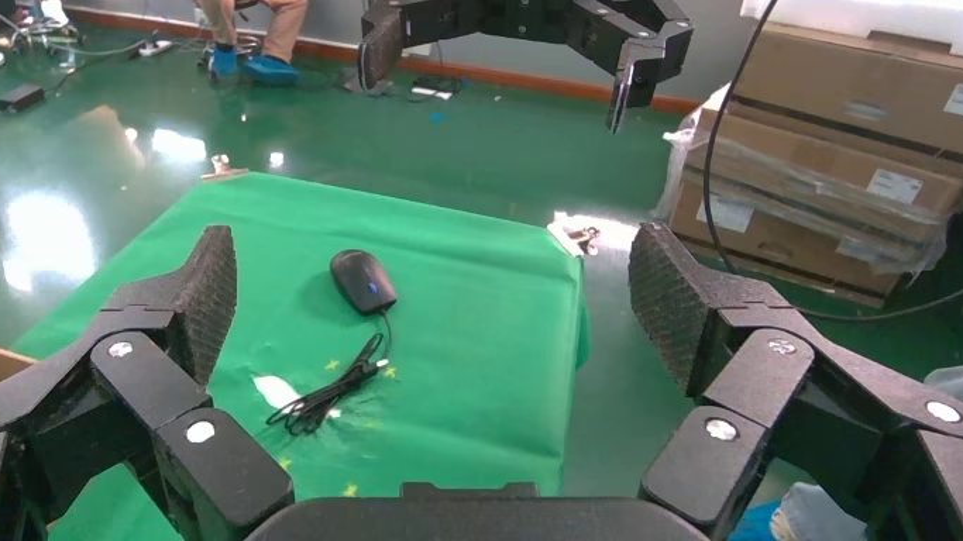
Can the hand, opened 42mm, get around the mouse seen at (361, 279)? (Y/N)
=> N.
Estimate depth: the mouse seen at (361, 279). [mm] Leave out the unit.
=> 750
